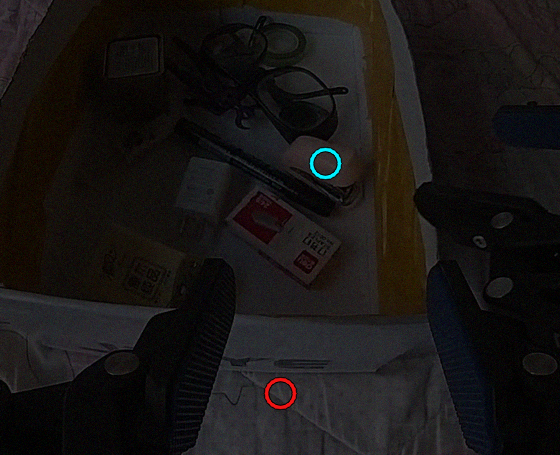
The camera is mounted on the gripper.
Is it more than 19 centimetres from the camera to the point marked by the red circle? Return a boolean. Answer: true
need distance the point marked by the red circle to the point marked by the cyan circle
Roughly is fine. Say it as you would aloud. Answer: fifteen centimetres
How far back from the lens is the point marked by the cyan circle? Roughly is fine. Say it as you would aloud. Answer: thirty-two centimetres
